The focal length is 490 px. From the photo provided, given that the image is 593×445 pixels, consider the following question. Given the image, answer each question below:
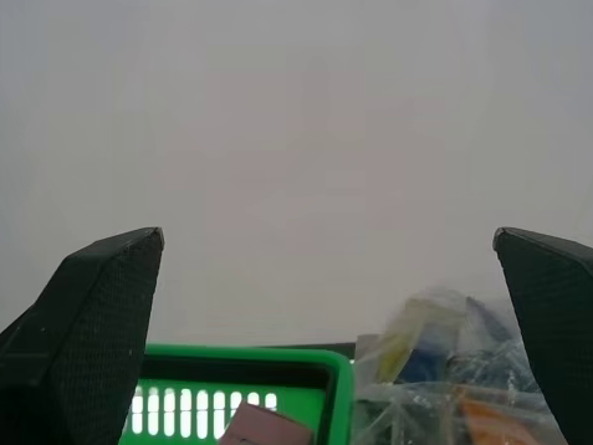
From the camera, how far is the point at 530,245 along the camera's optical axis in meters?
0.093

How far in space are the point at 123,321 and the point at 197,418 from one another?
27.9 cm

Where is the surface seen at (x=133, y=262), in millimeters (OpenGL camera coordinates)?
(-29, -7, -86)

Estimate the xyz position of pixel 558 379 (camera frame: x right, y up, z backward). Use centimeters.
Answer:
(4.4, -2.7, -8.3)

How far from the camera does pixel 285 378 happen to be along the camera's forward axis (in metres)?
0.329

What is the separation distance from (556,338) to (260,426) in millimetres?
249

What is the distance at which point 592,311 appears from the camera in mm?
73

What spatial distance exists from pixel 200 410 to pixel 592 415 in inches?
11.67

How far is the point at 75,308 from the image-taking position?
6.7cm

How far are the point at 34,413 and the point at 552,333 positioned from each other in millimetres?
81

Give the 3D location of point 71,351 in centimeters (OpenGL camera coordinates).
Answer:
(-3.0, -1.7, -6.4)

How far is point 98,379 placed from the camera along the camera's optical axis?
0.233 ft

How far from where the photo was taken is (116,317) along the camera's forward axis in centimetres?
7.7

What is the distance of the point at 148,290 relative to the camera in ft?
0.308

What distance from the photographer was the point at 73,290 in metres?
0.070

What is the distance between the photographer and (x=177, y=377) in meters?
0.340
